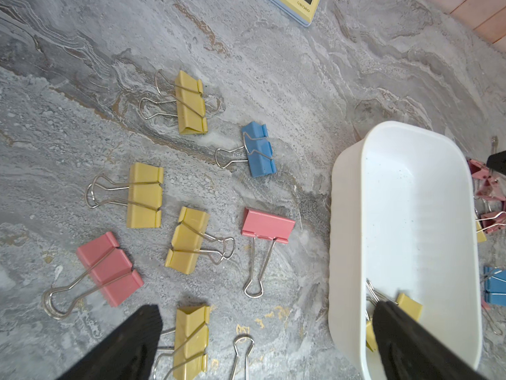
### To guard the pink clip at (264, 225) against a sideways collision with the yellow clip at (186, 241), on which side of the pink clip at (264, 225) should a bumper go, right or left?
Left.

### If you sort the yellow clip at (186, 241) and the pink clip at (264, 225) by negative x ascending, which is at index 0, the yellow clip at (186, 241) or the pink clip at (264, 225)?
The pink clip.

